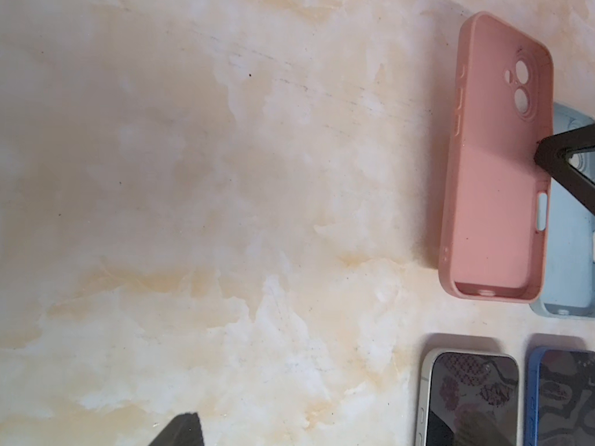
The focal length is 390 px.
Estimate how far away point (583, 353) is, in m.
0.276
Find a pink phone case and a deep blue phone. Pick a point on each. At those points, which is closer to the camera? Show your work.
Pink phone case: at (492, 240), depth: about 22.6 cm
Deep blue phone: at (566, 394), depth: about 26.6 cm
Comparison: 22.6 < 26.6
Closer: pink phone case
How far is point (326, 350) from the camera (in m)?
0.197
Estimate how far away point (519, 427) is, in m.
0.254
